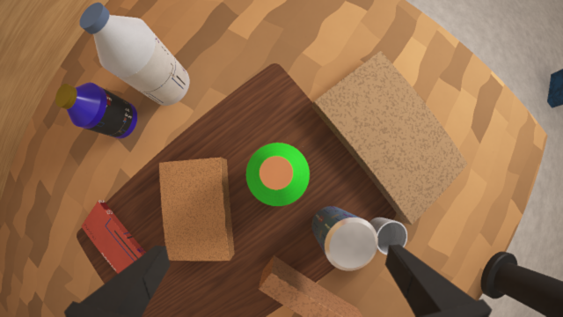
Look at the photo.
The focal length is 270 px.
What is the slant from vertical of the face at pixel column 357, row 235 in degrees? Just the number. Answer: 90
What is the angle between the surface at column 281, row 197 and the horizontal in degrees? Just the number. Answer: 53
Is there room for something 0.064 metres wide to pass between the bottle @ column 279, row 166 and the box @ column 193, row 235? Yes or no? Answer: no
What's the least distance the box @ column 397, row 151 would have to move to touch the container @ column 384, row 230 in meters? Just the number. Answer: 0.017
